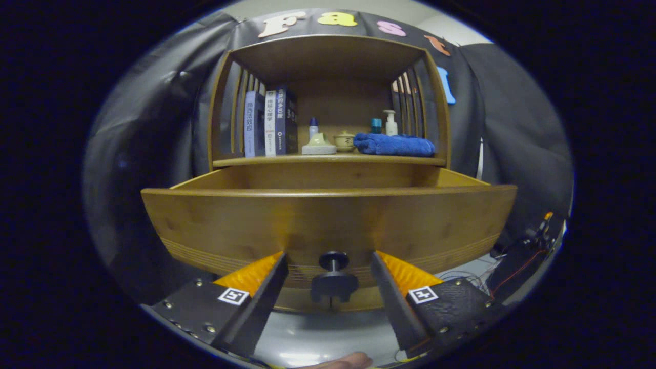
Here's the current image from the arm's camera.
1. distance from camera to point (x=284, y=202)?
124 millimetres
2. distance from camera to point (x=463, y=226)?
142 millimetres
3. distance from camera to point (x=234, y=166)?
347 millimetres
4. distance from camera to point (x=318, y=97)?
579 millimetres
